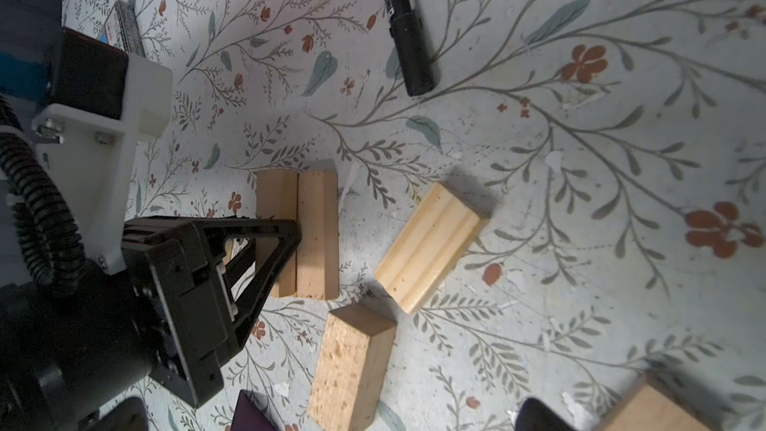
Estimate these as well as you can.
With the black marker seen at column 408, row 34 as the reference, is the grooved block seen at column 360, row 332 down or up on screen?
down
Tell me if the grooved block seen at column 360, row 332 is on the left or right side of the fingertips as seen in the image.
right
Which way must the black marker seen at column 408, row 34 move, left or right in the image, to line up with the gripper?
left
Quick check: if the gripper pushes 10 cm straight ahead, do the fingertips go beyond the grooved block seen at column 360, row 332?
yep
